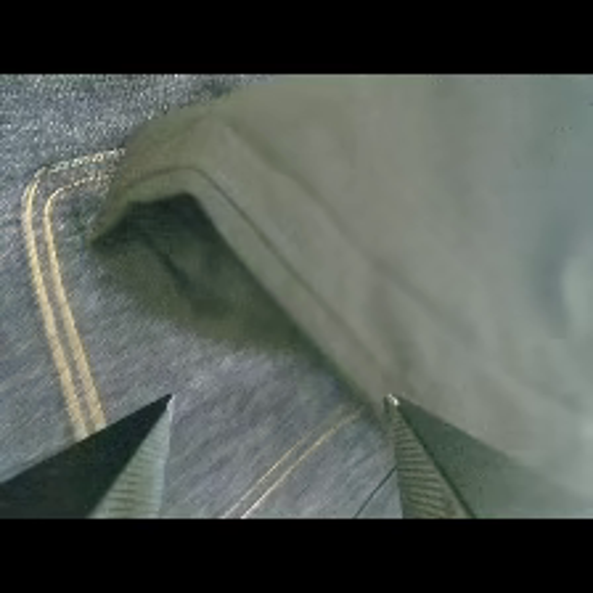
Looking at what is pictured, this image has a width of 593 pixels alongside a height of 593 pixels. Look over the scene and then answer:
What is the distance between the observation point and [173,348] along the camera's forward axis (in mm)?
202

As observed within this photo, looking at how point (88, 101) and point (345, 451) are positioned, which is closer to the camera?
point (88, 101)

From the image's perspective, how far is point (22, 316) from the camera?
17.6cm

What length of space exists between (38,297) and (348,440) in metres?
0.141

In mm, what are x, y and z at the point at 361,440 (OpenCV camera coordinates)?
(36, 57, 269)

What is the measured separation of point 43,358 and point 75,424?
0.021 metres

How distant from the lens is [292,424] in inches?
9.38

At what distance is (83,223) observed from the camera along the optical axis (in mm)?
186

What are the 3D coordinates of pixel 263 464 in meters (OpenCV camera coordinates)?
(-0.005, 0.057, 0.231)

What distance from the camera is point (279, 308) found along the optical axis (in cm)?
23.2

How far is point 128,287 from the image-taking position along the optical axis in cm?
19.5

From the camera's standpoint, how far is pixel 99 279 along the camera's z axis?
0.189 m

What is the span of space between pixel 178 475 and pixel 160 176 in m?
0.096

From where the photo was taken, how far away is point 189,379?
0.205 metres

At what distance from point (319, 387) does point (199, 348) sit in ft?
0.197

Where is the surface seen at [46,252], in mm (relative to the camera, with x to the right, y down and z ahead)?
(-65, -15, 179)

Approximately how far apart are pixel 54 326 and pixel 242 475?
3.37 inches

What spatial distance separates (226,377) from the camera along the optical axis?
21.6 cm

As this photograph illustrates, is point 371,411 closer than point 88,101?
No

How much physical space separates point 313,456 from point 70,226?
12.9cm
